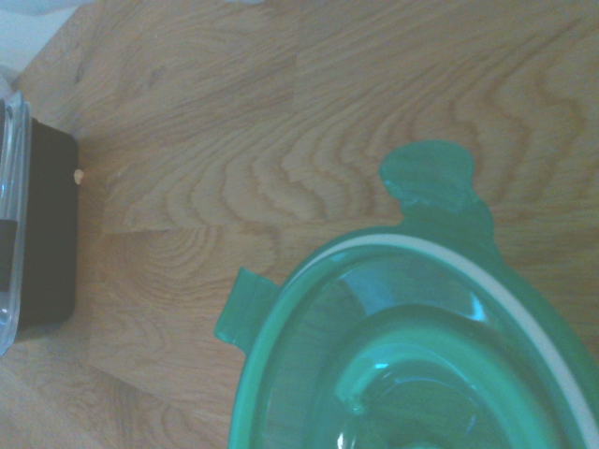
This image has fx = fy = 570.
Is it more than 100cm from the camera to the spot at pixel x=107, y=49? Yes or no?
No.
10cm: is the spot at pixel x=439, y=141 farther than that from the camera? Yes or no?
Yes.
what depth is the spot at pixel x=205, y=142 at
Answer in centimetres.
About 32.7cm.
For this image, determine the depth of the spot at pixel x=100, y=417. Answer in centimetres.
About 41.5cm.
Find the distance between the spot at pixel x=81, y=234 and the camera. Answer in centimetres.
About 49.4cm.
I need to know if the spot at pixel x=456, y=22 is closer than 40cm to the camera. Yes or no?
Yes.
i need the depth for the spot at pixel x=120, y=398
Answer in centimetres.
About 39.0cm.
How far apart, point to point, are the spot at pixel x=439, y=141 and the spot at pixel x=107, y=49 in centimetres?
About 38.2cm.
